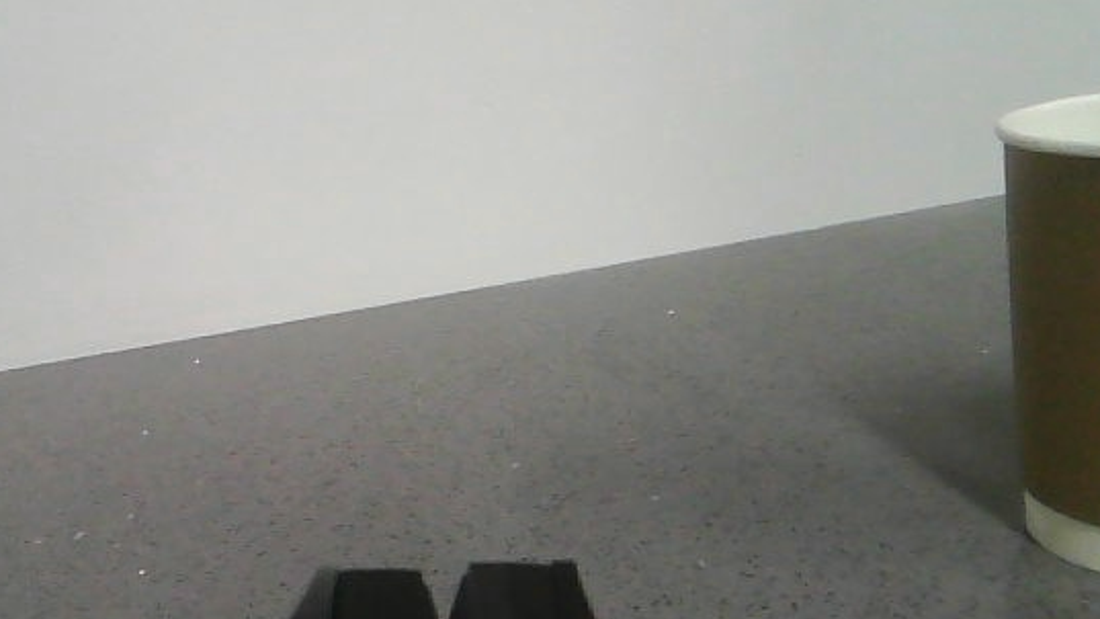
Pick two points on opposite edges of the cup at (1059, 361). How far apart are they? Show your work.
True size ~ 14.1 cm
Edge pixels: (1059, 101), (1059, 554)
Size in the image = 554 - 101 = 453 px
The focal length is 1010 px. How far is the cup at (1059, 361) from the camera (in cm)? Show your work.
Depth = focal length * true size / size in the image = 1010 * 14.1 / 453 = 31.4 cm
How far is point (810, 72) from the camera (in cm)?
67.3
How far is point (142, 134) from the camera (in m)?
0.630
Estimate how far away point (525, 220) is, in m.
0.684
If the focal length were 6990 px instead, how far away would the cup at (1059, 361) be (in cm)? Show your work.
Depth = focal length * true size / size in the image = 6990 * 14.1 / 453 = 217.6 cm
